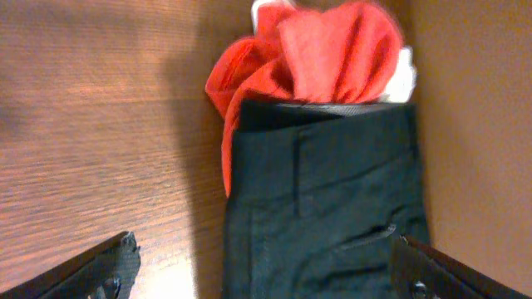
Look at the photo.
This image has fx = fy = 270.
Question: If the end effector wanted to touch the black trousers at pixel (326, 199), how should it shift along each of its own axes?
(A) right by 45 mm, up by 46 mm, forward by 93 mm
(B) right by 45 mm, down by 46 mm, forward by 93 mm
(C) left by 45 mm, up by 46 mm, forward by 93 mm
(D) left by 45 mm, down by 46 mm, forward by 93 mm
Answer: B

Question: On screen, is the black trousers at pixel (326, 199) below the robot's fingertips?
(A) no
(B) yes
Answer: A

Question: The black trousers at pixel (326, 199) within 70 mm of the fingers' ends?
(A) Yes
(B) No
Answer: B

